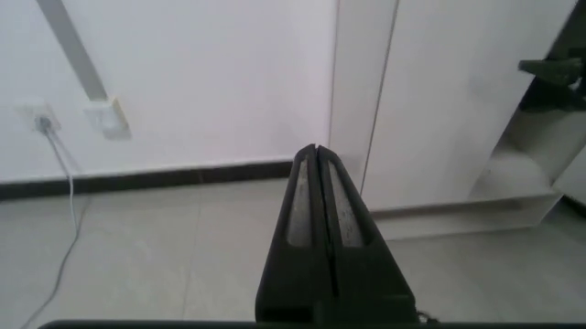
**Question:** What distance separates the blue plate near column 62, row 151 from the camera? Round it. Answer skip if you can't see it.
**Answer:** skip

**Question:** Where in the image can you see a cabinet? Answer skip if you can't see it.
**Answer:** column 439, row 100

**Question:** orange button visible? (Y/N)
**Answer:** N

